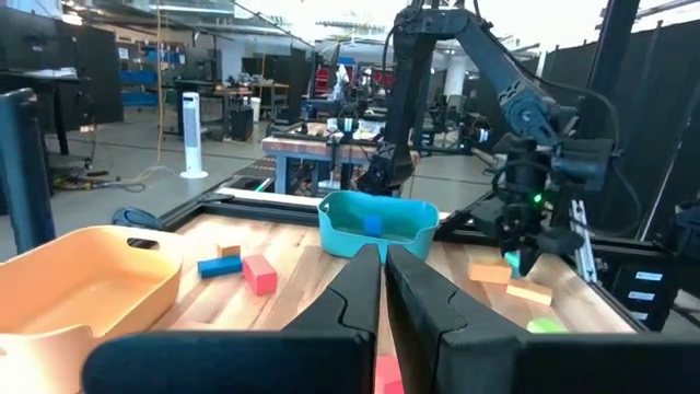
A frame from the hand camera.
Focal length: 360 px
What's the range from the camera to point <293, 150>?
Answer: Roughly 1772 mm.
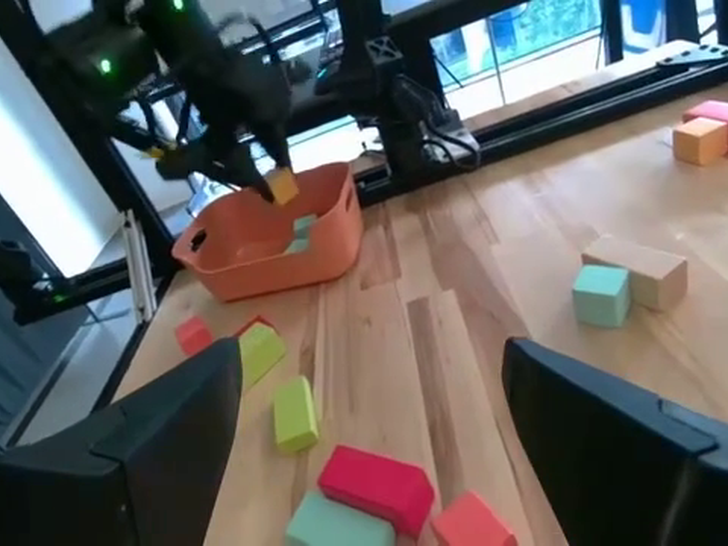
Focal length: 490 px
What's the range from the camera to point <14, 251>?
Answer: Roughly 674 mm.
